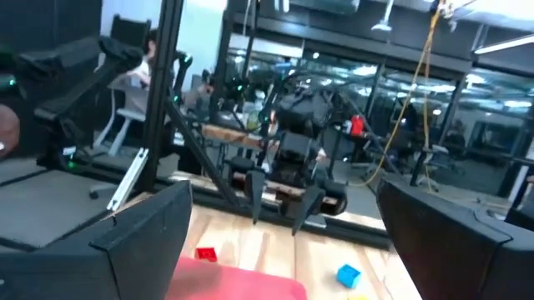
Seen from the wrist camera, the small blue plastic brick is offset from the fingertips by 13.5 centimeters to the right.
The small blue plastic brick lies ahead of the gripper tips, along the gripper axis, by 26.7 centimeters.
